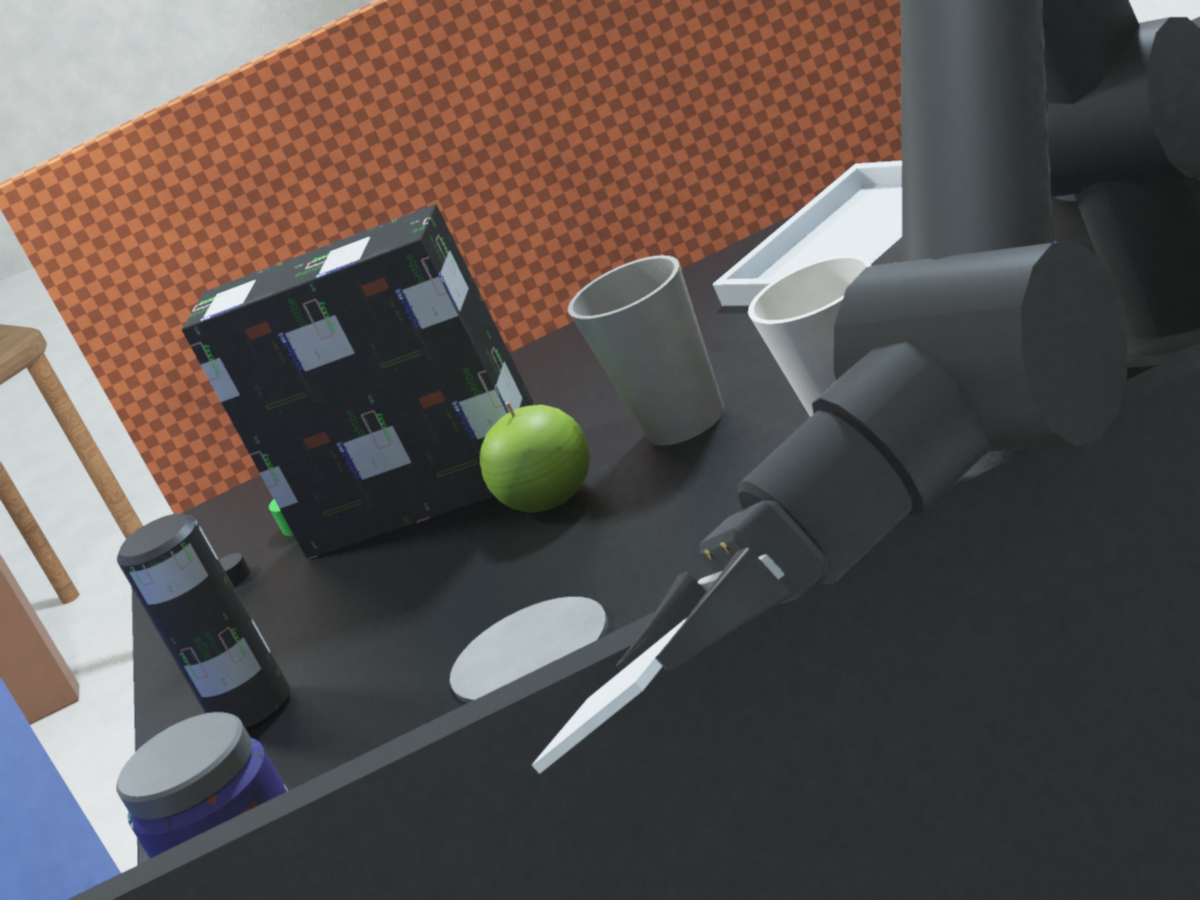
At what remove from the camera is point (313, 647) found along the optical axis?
5.228 ft

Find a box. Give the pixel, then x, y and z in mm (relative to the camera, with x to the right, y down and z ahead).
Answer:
(361,379), at (-157, -46, 1650)

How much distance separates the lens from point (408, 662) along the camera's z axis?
1518 millimetres

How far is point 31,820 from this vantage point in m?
1.828

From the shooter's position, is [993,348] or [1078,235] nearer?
[993,348]

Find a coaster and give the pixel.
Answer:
(526, 644)

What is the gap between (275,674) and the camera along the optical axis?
153.0 centimetres

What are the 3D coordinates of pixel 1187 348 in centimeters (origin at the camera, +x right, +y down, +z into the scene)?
(32.2, -5.6, 137.2)

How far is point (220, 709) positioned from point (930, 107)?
2.050 feet

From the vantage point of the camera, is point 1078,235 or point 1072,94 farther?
point 1078,235

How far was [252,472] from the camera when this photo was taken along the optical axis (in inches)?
87.47

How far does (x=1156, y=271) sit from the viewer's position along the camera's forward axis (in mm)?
1375

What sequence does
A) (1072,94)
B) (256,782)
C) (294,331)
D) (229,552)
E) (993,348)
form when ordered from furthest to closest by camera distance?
(229,552) → (294,331) → (1072,94) → (256,782) → (993,348)

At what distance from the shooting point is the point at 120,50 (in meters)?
5.088

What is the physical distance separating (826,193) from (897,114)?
1.248 ft

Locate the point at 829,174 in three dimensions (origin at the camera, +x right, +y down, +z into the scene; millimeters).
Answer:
(204, -245, 2224)

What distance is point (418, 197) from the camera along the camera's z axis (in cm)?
216.3

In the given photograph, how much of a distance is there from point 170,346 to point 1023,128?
1.190m

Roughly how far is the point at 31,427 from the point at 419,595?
2.893 metres
